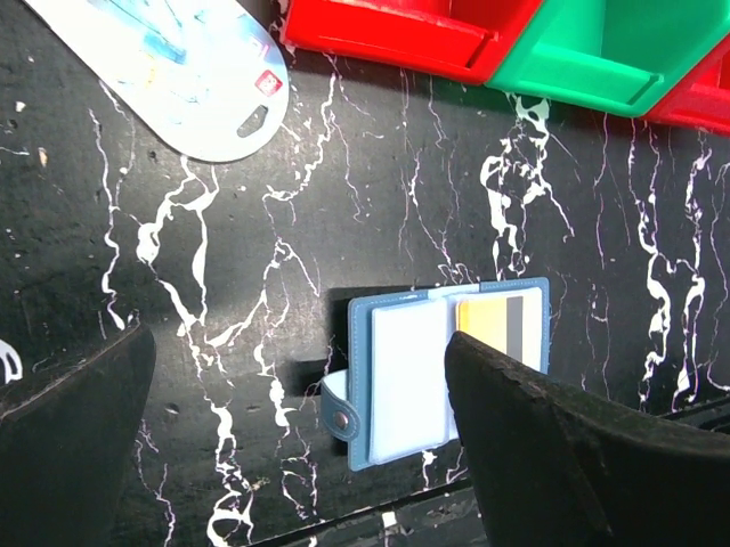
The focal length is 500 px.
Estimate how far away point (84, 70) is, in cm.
23.6
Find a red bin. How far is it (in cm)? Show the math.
Pixel: (448, 39)
Edges: (286, 42), (514, 42)
Size in pixels = 514 − 286 = 228 px
Physical size ≈ 11.8 cm
Distance from the camera = focal length × physical size / size in pixels = 500 × 11.8 / 228 = 25.9 cm
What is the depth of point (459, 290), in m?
0.31
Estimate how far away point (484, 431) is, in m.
0.12
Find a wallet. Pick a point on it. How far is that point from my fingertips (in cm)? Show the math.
Where the fingertips would meet: pixel (295, 337), depth ≈ 14.9 cm
Wallet: pixel (384, 409), depth ≈ 28.7 cm
Forward = object depth − fingertip depth = 28.7 − 14.9 = 13.8 cm
Right of the fingertips ≈ 5.0 cm
Down from the fingertips ≈ 5.9 cm
Straight-line distance = √(forward² + right² + down²) = √(13.8² + 5.0² + 5.9²) = 15.8 cm
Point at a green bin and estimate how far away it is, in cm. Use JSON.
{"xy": [623, 67], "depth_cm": 28.6}
